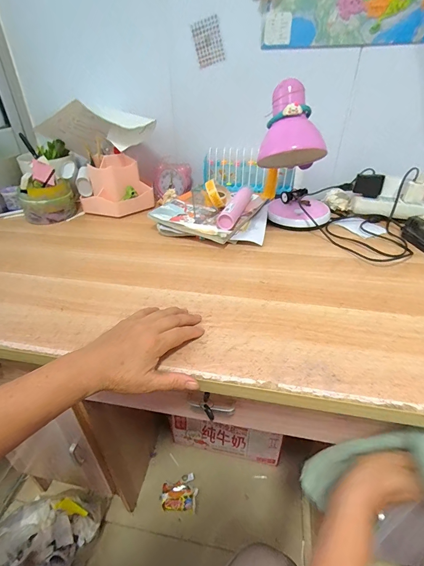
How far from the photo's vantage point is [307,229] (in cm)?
65.8

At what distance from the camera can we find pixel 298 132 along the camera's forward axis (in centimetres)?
48.2

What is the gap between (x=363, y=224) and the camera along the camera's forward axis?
2.207 feet

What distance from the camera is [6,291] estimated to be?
50.2cm

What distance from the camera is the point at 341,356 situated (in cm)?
37.6

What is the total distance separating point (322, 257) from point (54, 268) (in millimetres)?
506

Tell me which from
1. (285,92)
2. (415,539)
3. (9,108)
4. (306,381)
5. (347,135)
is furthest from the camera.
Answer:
(9,108)

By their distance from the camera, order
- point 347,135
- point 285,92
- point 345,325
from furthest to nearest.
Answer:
point 347,135
point 285,92
point 345,325

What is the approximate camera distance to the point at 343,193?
729 mm

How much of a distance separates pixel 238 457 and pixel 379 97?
1025 mm

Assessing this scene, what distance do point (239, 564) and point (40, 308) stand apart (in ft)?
1.542

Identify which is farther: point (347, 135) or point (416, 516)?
point (347, 135)

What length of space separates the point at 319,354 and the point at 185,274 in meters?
0.257

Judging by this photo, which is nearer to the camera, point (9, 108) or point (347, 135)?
point (347, 135)

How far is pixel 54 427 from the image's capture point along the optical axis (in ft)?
3.034

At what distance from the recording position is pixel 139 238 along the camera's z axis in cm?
66.8

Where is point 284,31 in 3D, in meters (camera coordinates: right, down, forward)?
(0.149, -0.513, 0.641)

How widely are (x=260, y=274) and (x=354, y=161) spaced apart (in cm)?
44.4

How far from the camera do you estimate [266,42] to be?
654 mm

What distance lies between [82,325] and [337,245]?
493 millimetres

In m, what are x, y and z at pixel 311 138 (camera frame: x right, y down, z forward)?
(0.158, -0.227, 0.492)

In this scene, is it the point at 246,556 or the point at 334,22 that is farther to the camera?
the point at 334,22

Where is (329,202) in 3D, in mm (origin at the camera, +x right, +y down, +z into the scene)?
(282, -192, 742)
